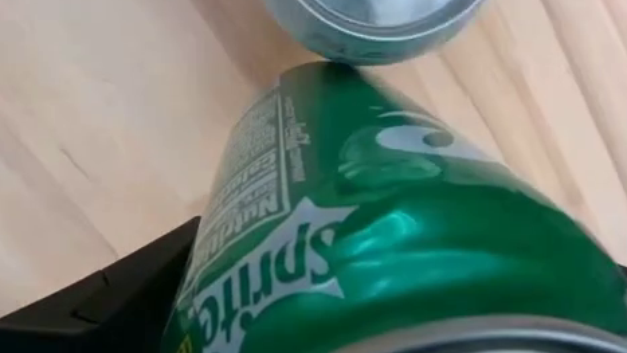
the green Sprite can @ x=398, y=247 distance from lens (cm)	5
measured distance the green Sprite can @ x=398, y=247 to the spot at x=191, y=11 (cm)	18
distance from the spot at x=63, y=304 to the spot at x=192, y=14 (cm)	17
